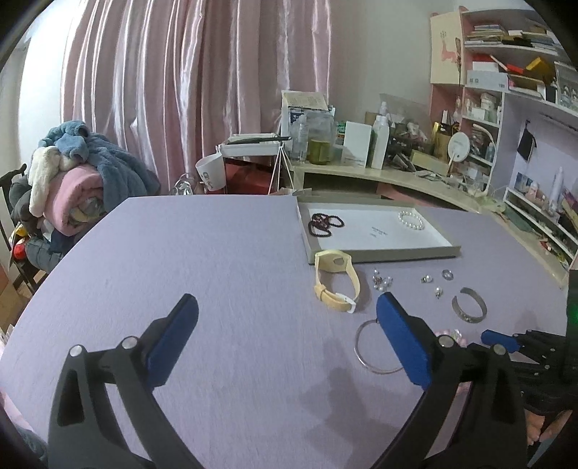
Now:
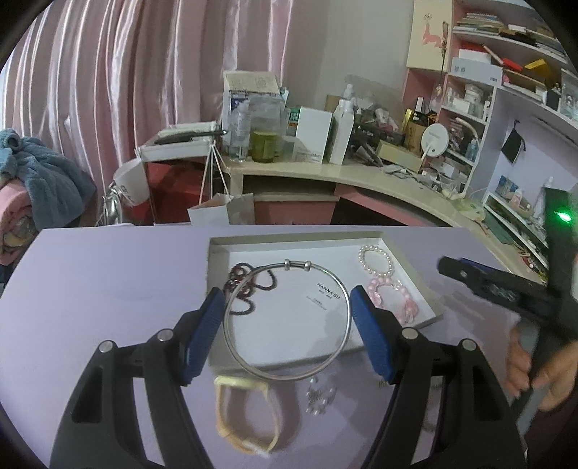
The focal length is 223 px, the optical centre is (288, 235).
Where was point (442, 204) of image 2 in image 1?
[467, 200]
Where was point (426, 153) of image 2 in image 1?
[452, 159]
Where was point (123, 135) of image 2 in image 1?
[191, 141]
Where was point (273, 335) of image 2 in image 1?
[346, 247]
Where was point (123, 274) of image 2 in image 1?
[226, 217]
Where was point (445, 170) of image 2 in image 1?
[470, 173]
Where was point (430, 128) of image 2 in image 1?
[454, 136]
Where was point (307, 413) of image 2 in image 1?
[374, 289]
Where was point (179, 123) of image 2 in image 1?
[242, 133]
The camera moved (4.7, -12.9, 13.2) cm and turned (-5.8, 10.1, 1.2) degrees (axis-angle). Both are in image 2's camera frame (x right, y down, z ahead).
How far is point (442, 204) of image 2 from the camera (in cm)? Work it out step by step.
Same point in image 1: (467, 200)
Lens distortion: too large to triangulate
Depth ≈ 68.5 cm
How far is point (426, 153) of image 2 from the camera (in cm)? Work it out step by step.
Same point in image 1: (452, 159)
Lens distortion: too large to triangulate
Depth ≈ 83.9 cm
